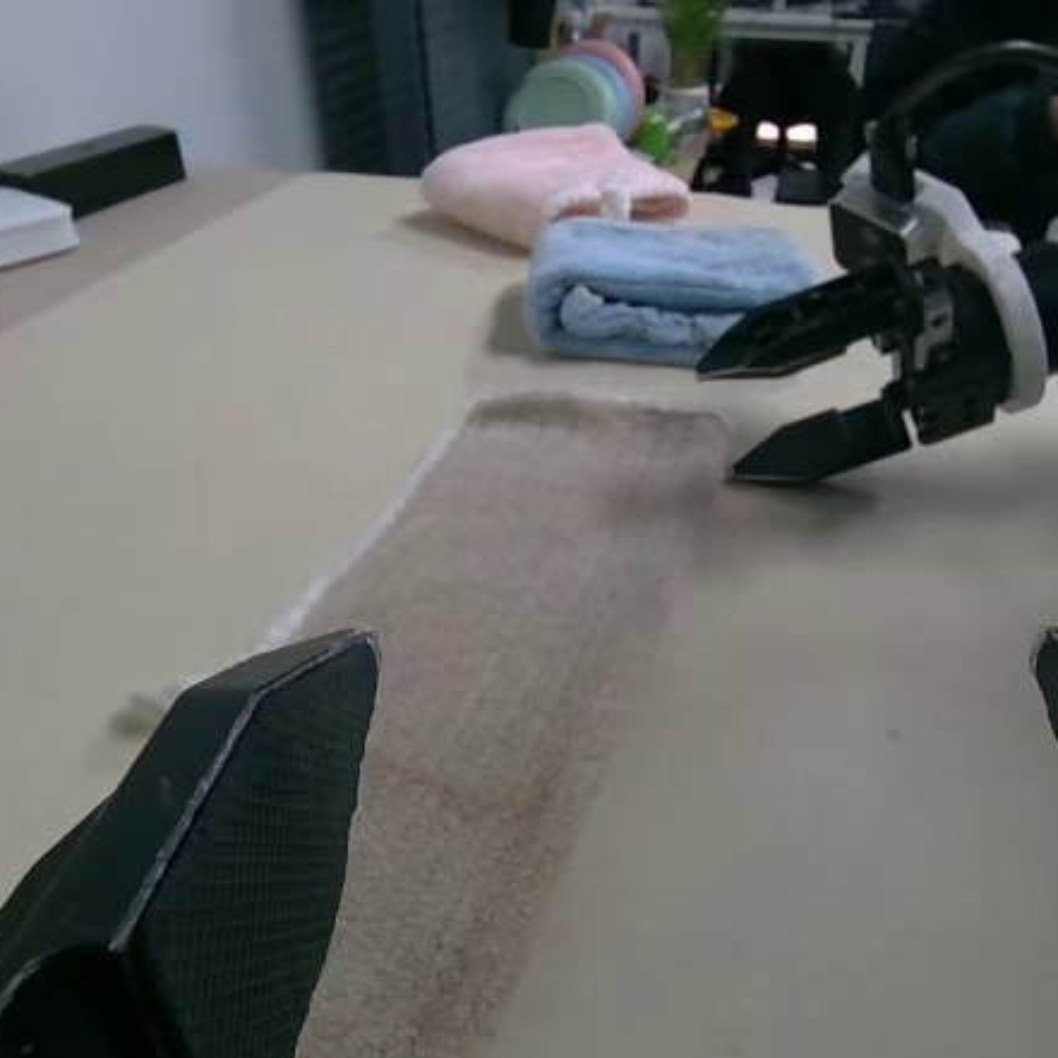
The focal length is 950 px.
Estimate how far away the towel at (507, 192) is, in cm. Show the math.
Real size ≈ 15.7 cm
Edges: (433, 208), (647, 165)
Size in pixels = √((647 - 433)² + (208 - 165)²) = 218 px
Distance = focal length × real size / size in pixels = 950 × 15.7 / 218 = 68.4 cm
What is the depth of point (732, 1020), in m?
0.196
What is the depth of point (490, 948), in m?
0.206
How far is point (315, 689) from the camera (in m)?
0.086
